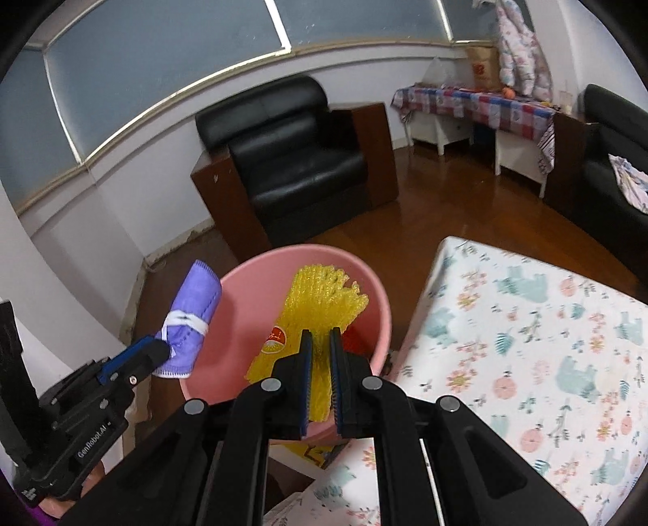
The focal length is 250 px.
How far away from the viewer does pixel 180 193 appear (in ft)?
4.767

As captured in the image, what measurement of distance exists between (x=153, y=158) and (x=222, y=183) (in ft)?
2.894

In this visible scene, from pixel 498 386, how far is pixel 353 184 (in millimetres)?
1051

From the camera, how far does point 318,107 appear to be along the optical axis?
126.3 centimetres

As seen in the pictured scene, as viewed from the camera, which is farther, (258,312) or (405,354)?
(258,312)

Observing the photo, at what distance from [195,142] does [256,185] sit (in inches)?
28.59

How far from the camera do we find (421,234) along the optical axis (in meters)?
1.029

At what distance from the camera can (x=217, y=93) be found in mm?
1123

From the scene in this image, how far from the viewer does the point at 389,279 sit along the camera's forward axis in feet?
2.977

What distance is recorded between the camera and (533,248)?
0.781m

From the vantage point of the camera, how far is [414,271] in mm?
898

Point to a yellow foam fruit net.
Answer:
[320, 307]

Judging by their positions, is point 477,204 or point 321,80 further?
point 321,80

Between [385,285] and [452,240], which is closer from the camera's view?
[452,240]

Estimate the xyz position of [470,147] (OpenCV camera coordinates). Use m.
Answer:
(1.224, -1.049, 1.588)

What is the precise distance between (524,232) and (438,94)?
107.6 centimetres

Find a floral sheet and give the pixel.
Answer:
(546,344)

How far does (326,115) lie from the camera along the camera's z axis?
3.653 ft

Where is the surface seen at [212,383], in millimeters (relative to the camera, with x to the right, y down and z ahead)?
(-122, 122, 241)
